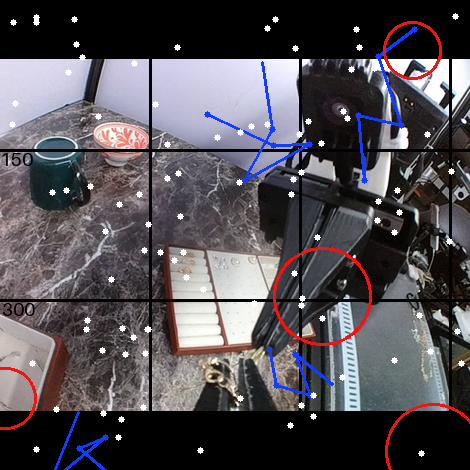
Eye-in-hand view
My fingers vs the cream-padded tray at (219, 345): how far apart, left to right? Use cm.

1.4 centimeters left.

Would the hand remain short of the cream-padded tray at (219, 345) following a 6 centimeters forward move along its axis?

Yep.

